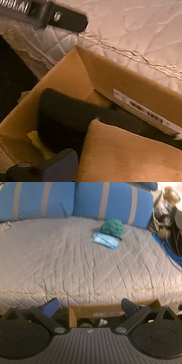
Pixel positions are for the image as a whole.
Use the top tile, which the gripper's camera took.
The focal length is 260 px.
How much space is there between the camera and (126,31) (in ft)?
1.170

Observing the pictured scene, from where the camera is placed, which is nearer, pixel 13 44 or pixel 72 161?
pixel 72 161

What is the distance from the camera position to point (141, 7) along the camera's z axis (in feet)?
1.225

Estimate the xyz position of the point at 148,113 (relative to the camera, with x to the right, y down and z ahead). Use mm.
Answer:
(68, 26, 298)

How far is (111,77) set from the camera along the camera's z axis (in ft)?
1.023

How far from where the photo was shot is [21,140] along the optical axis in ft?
1.015

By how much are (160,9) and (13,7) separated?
27.3 cm

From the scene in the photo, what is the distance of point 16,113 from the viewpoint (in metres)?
0.295

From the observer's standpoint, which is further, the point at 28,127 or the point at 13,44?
the point at 13,44

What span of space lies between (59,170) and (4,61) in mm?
325

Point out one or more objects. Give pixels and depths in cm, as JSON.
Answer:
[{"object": "open cardboard box", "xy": [128, 92], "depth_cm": 30.3}, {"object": "tan burlap pouch", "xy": [142, 181], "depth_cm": 19.9}]

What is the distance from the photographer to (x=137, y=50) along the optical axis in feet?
1.109

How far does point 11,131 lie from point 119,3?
25.0 cm

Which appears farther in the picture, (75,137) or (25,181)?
(75,137)

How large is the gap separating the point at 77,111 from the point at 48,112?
1.38 inches

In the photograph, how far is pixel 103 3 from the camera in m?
0.399

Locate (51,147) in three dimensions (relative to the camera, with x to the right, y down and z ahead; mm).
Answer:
(-46, 62, 283)

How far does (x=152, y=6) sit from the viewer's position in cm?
37.0
